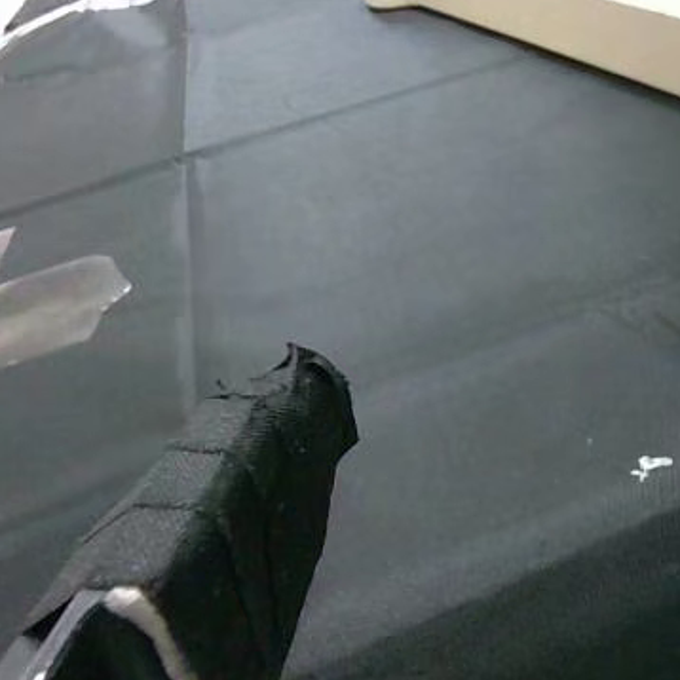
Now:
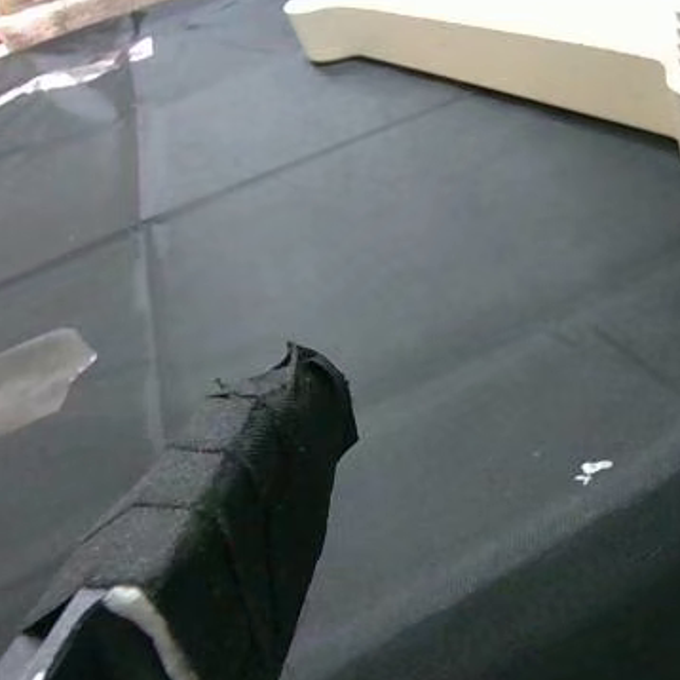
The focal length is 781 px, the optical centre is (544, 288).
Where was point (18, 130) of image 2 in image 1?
[65, 48]
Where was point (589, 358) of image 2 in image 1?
[650, 344]
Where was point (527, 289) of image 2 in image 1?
[585, 264]
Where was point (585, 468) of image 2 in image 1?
[643, 462]
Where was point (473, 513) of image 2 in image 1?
[518, 497]
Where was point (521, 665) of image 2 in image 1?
[556, 664]
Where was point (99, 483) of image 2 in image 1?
[126, 419]
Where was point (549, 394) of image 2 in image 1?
[606, 378]
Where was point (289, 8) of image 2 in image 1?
out of view
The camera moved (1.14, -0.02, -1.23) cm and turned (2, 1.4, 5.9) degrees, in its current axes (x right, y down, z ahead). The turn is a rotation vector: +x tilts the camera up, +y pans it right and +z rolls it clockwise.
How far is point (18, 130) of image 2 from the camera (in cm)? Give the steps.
In image 1: (65, 48)
Lens distortion: small
With the camera's turn undone = (65, 48) rotated by (-2, -1.4, -5.9) degrees = (22, 126)
Disparity in x = 22 - 18 = 4 px, too small to triangulate
Depth by eye ≈ 53.5 cm
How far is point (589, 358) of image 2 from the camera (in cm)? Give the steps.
In image 1: (650, 344)
Lens distortion: small
With the camera's turn undone = (650, 344) rotated by (-2, -1.4, -5.9) degrees = (638, 361)
Disparity in x = 638 - 589 = 49 px
Pixels from centre = 638 - 544 = 94 px
Depth = (focal length · move right - pixels from centre · move ahead) / disparity = (781 · 1.14 - 94 · (-1.23)) / 49 = (890.34 - (-115.62)) / 49 = 1005.96 / 49 = 20.5 cm
